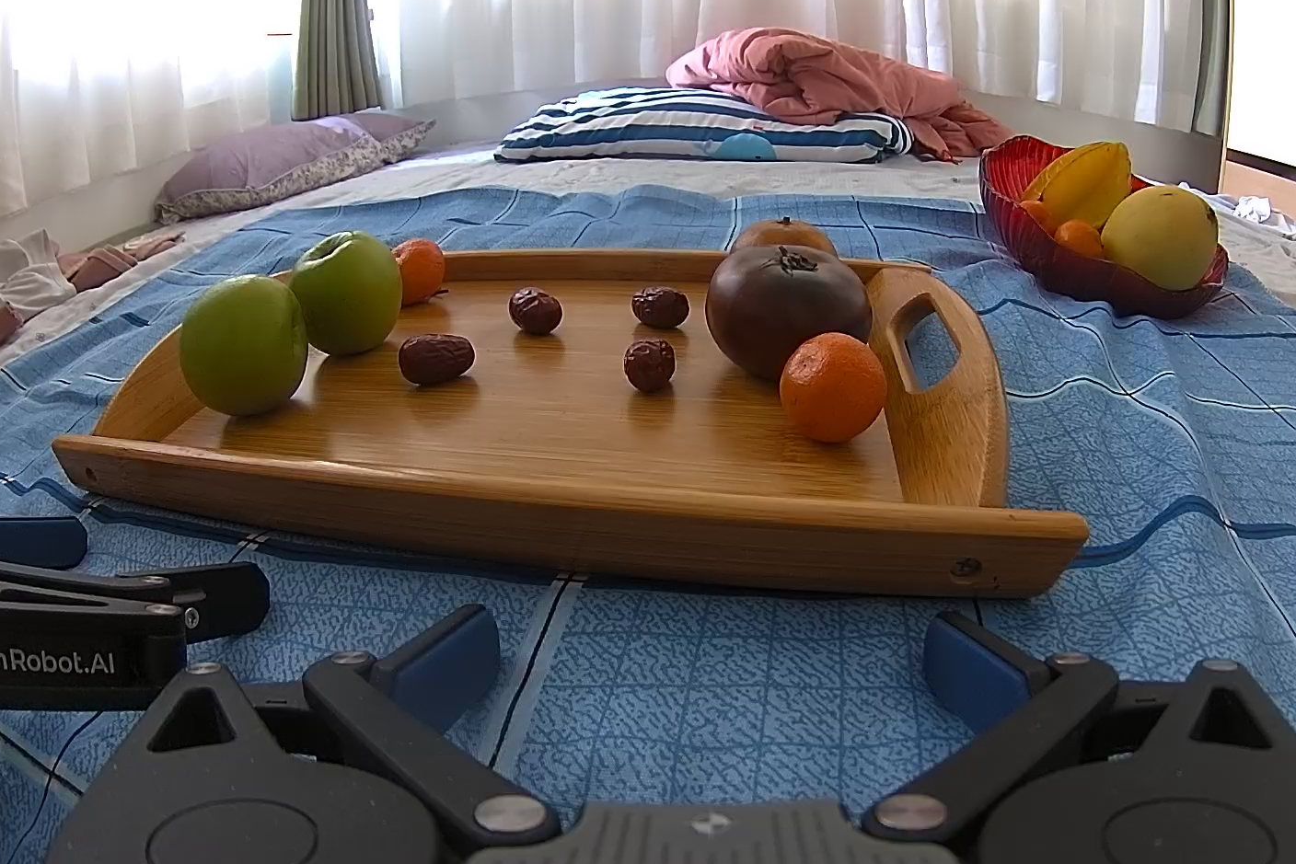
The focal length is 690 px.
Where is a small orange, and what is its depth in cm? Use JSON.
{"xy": [831, 390], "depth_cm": 21.2}
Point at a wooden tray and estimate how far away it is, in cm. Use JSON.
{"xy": [539, 460], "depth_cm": 22.0}
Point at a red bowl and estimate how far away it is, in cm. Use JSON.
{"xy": [1010, 166], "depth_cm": 49.7}
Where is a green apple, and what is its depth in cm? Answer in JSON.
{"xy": [243, 339], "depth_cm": 22.3}
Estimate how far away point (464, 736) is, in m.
0.129
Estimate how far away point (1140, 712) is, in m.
0.072
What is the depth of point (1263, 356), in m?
0.325
